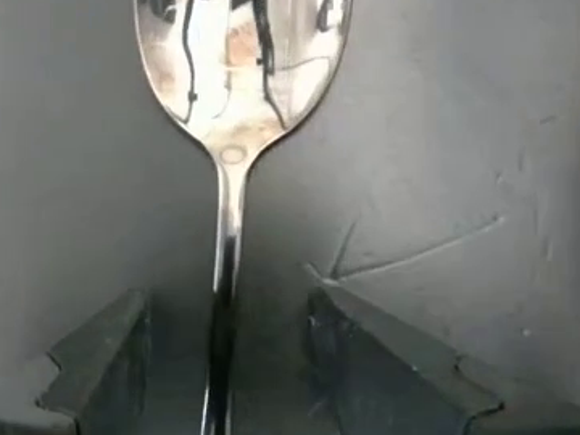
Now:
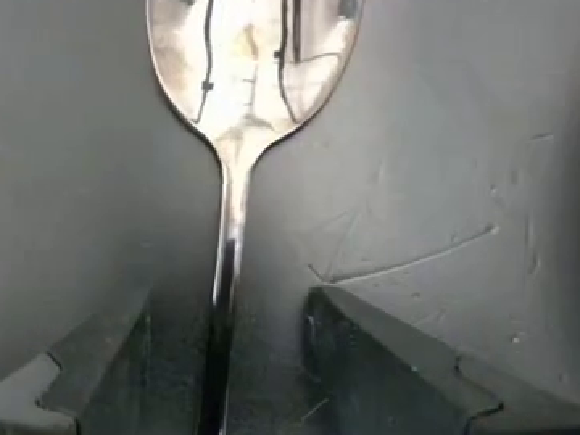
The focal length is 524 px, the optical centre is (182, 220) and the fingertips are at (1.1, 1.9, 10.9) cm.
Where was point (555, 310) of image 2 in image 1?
[567, 300]
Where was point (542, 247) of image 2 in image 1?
[553, 233]
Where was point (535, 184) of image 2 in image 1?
[543, 170]
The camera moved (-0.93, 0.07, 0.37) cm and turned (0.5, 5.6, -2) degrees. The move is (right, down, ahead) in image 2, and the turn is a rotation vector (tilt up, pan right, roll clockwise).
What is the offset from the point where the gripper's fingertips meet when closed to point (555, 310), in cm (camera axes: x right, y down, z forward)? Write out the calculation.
Same point in image 1: (567, 300)
Lens distortion: small
With the camera's turn undone = (567, 300) rotated by (-0.5, -5.6, 2) degrees = (491, 311)
Shift in x = 491 - 555 = -64 px
Pixels from centre = 491 - 182 = 309 px
Depth = (focal length * move right - pixels from centre * move ahead) / shift = (524 * (-0.93) - 309 * 0.37) / (-64) = (-487.32 - 114.33) / (-64) = -601.65 / (-64) = 9.4 cm
Right of the camera = (x - centre x) * depth / focal length = (555 - 182) * 9.4 / 524 = 6.7 cm
Down from the camera = (y - centre y) * depth / focal length = (310 - 220) * 9.4 / 524 = 1.6 cm
From the fingertips = (right, down, depth) - fingertips = (6.7, 1.6, 9.4) - (1.1, 1.9, 10.9) = (5.6, -0.3, -1.5) cm
Between the fingers? no
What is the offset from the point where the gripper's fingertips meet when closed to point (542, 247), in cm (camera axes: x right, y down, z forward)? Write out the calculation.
Same point in image 1: (553, 233)
Lens distortion: small
With the camera's turn undone = (553, 233) rotated by (-0.5, -5.6, 2) degrees = (480, 248)
Shift in x = 480 - 542 = -62 px
Pixels from centre = 480 - 182 = 298 px
Depth = (focal length * move right - pixels from centre * move ahead) / shift = (524 * (-0.93) - 298 * 0.37) / (-62) = (-487.32 - 110.26) / (-62) = -597.58 / (-62) = 9.6 cm
Right of the camera = (x - centre x) * depth / focal length = (542 - 182) * 9.6 / 524 = 6.6 cm
Down from the camera = (y - centre y) * depth / focal length = (247 - 220) * 9.6 / 524 = 0.5 cm
From the fingertips = (right, down, depth) - fingertips = (6.6, 0.5, 9.6) - (1.1, 1.9, 10.9) = (5.5, -1.4, -1.3) cm
Between the fingers? no
